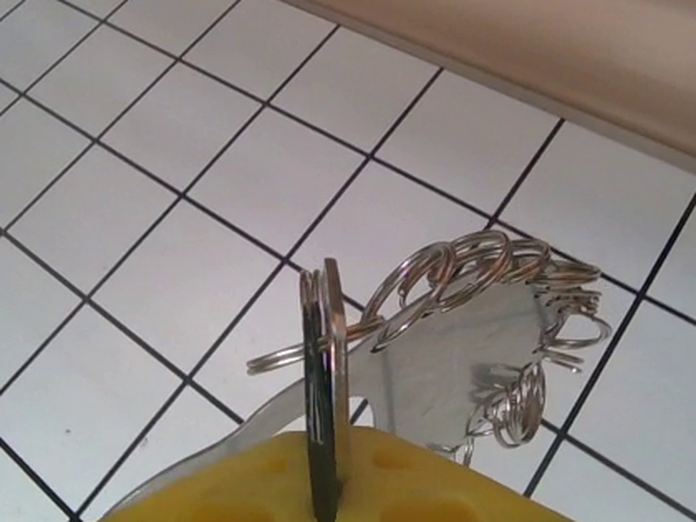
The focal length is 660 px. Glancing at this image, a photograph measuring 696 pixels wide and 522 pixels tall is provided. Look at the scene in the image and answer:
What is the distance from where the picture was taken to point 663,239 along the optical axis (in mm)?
420

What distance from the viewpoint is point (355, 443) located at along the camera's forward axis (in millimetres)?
88

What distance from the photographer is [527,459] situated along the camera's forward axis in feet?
1.209

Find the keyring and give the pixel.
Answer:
(497, 295)

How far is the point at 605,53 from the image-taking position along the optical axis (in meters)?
0.437

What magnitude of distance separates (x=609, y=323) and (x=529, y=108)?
0.561 feet

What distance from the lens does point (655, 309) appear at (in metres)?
0.400

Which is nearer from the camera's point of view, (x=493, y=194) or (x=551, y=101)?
(x=493, y=194)

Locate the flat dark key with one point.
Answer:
(319, 352)

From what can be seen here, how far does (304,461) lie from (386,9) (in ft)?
1.642

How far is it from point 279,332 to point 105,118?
24.7 cm

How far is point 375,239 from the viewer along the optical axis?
1.451ft

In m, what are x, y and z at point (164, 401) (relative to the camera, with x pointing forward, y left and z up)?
(0.406, 0.114, -0.087)

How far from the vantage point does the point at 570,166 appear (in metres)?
0.451

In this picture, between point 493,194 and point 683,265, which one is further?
point 493,194

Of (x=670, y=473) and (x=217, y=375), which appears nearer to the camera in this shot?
(x=670, y=473)

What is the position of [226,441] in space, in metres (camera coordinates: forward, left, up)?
(0.372, 0.069, -0.102)

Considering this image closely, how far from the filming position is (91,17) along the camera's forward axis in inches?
22.98

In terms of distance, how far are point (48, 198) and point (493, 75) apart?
357mm
